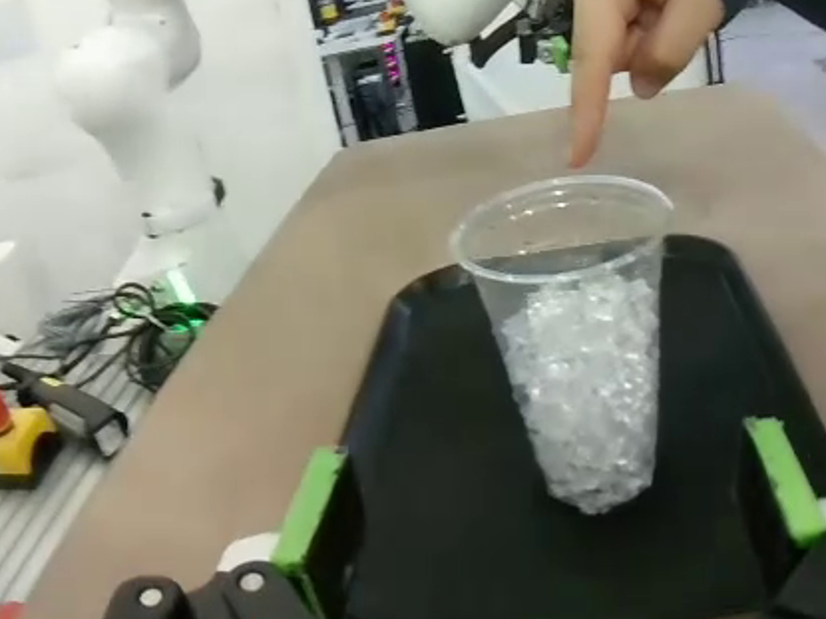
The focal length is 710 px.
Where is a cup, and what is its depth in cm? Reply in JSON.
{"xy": [576, 341], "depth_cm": 27.5}
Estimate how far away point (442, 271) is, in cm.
56.6
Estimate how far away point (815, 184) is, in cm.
62.1
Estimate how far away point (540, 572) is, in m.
0.30
